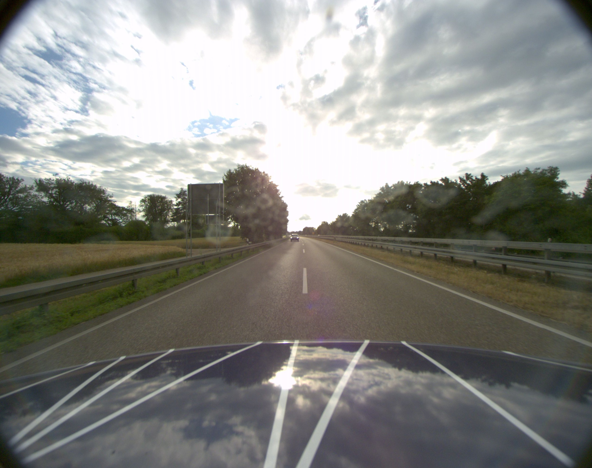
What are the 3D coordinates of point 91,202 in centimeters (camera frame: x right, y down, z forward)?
(-3688, -604, 3729)

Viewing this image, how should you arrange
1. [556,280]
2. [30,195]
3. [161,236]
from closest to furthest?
1. [556,280]
2. [30,195]
3. [161,236]

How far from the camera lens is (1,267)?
36.6 ft

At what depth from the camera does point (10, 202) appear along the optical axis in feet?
107

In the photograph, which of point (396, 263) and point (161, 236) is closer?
point (396, 263)

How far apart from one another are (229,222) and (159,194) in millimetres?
55948

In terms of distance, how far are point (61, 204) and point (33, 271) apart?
1272 inches

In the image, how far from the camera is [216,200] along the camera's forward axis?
13.5 meters

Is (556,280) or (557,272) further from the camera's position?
(556,280)

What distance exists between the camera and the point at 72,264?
513 inches

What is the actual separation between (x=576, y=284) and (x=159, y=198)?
8576 cm

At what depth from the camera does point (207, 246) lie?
36.6 m

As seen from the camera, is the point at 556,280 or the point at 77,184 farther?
the point at 77,184

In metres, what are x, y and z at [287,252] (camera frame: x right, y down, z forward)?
(-0.90, 1.44, 18.63)

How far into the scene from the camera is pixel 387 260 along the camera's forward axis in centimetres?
1188

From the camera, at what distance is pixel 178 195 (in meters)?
63.5

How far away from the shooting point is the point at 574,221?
53.1ft

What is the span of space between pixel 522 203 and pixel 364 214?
41.8 meters

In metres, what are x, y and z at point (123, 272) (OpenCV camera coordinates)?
(-11.57, 2.43, 13.83)

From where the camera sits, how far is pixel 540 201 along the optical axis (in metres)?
17.8

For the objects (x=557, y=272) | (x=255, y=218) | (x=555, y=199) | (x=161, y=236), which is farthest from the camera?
(x=161, y=236)

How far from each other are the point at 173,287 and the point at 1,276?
10083mm

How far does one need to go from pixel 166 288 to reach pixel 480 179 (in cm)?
3246
